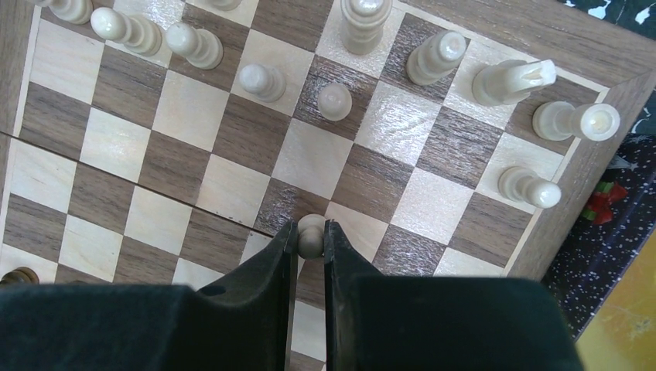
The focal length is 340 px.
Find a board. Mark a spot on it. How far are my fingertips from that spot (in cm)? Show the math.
Where the fingertips would meet: pixel (310, 228), depth ≈ 14.9 cm
Board: pixel (165, 169), depth ≈ 16.2 cm
Forward = object depth - fingertip depth = 16.2 - 14.9 = 1.3 cm
Right of the fingertips ≈ -7.2 cm
Down from the fingertips ≈ -2.7 cm
Straight-line distance = sqrt(forward^2 + right^2 + down^2) = sqrt(1.3^2 + (-7.2)^2 + (-2.7)^2) = 7.8 cm
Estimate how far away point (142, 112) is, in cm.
15.7
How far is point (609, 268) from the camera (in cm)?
13.5
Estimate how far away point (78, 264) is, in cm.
17.7
